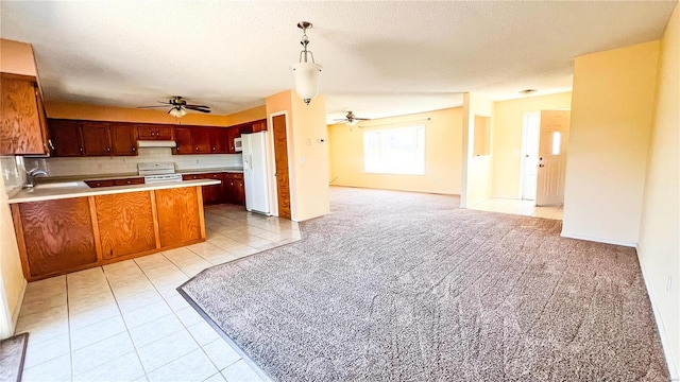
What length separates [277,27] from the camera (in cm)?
248

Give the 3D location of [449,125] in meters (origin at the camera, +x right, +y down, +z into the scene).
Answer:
(2.92, -1.74, 7.51)

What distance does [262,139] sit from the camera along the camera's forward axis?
5.52 meters

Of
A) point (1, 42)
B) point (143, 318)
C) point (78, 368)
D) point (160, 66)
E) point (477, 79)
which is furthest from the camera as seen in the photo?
point (477, 79)

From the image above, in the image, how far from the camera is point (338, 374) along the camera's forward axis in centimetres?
159

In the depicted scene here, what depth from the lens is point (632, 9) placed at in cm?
237

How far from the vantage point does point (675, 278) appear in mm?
1706

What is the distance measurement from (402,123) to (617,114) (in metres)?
5.41

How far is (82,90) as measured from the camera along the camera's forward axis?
4.59 m

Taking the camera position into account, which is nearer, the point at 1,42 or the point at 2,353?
the point at 2,353

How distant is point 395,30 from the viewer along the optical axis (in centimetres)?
262

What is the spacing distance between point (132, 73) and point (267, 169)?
2.56 m

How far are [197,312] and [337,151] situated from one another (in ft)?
28.3

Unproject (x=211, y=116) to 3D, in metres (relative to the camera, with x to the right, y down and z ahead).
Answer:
(-3.38, -1.98, 7.45)

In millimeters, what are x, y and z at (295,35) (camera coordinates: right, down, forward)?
(-417, -1471, 2670)

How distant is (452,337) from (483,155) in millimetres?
5494

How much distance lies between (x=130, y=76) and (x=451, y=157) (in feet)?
22.9

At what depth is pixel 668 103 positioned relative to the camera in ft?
7.69

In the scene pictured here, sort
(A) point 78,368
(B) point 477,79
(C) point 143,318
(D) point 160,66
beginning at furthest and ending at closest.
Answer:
(B) point 477,79 → (D) point 160,66 → (C) point 143,318 → (A) point 78,368

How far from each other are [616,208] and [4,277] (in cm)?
608

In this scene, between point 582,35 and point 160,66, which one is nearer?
point 582,35

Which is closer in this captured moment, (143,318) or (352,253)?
(143,318)

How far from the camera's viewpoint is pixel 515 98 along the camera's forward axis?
6352mm
